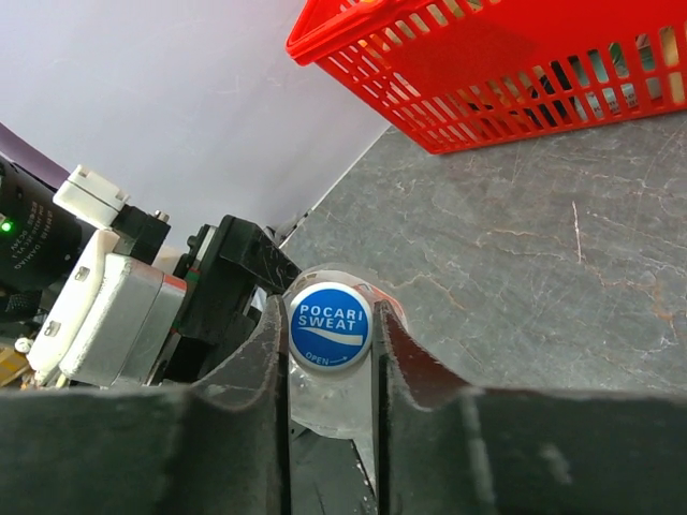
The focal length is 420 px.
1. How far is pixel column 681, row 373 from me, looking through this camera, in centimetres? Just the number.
29.5
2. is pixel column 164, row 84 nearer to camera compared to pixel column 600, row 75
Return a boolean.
false
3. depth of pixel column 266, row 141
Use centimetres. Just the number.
70.7
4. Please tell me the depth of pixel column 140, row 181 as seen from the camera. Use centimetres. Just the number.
68.0
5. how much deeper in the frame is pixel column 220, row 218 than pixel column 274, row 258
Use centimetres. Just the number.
54.4
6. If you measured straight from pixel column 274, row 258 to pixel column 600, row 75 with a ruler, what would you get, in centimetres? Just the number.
33.6
